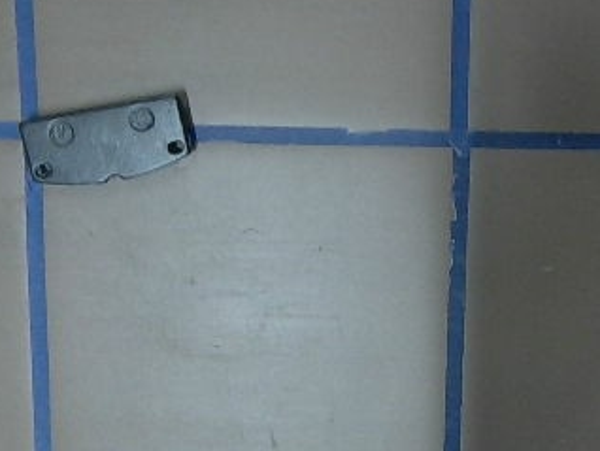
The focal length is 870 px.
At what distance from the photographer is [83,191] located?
515mm

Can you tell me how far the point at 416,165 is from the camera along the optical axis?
1.600ft

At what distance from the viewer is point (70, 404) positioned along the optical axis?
0.540 meters

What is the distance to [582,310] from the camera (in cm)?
49.1

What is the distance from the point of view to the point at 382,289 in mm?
503

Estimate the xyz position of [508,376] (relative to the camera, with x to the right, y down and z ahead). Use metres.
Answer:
(0.121, 0.089, 0.503)

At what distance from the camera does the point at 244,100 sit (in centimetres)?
49.3

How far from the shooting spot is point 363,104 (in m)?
0.485

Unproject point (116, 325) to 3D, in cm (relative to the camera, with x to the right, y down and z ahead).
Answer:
(-10.5, 5.8, 52.7)

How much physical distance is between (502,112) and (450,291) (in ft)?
0.351

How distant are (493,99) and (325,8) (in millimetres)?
105

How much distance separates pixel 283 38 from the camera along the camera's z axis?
0.484 meters

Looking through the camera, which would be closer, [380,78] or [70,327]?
[380,78]

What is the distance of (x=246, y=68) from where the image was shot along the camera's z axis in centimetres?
49.0

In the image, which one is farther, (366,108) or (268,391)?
(268,391)

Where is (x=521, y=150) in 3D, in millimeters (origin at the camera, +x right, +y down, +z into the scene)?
(124, -42, 478)

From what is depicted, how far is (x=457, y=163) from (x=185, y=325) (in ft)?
0.601

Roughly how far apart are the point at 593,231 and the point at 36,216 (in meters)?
0.316

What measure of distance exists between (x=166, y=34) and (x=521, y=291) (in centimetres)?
24.5

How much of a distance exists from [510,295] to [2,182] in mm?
295

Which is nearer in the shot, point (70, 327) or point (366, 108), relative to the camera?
point (366, 108)
